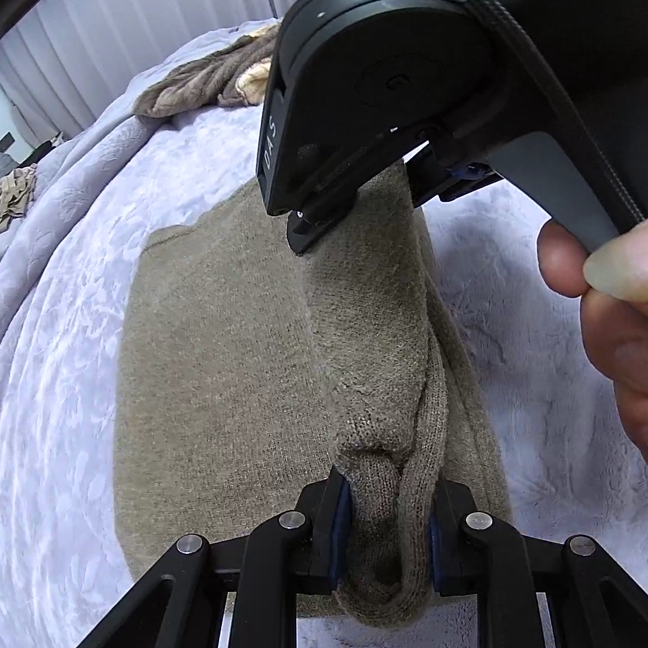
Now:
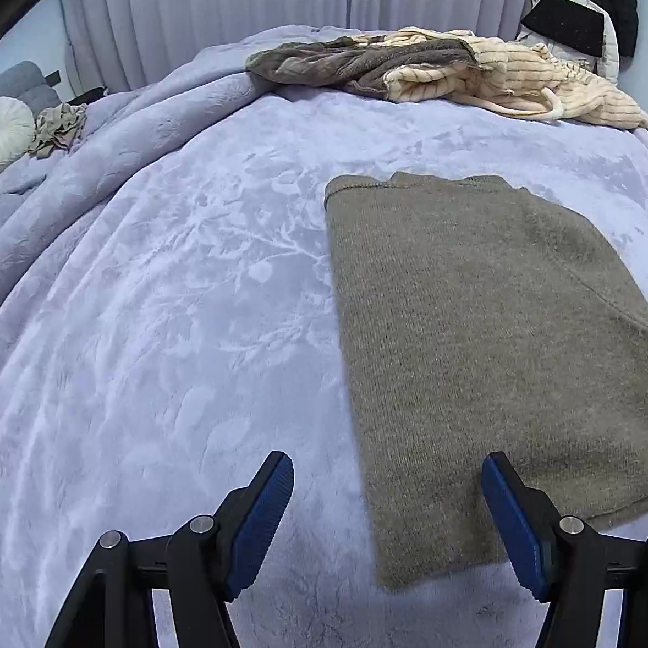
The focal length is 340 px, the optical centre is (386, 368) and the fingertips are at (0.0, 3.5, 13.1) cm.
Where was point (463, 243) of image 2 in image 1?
[194, 294]
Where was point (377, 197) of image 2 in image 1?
[162, 254]
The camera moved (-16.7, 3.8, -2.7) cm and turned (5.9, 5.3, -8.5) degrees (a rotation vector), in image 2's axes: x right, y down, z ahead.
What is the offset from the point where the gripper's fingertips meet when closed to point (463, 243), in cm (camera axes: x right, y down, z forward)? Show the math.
Match in image 1: (194, 294)
Lens distortion: too large to triangulate
Depth by eye ≈ 19.7 cm
Right of the camera ≈ 4.8 cm
Down from the camera ≈ -7.7 cm
Offset = (right, down, depth) - fingertips = (4.8, -7.7, 19.7) - (0.0, 3.5, 13.1) = (4.8, -11.2, 6.6) cm
Between the fingers? no
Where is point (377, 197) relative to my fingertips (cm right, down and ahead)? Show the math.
Match in image 1: (162, 254)
Lens distortion: too large to triangulate
Depth by eye ≈ 23.2 cm
Right of the camera ≈ -0.7 cm
Down from the camera ≈ -12.8 cm
Offset = (right, down, depth) - fingertips = (-0.7, -12.8, 23.2) - (0.0, 3.5, 13.1) = (-0.7, -16.3, 10.1) cm
Between the fingers? no
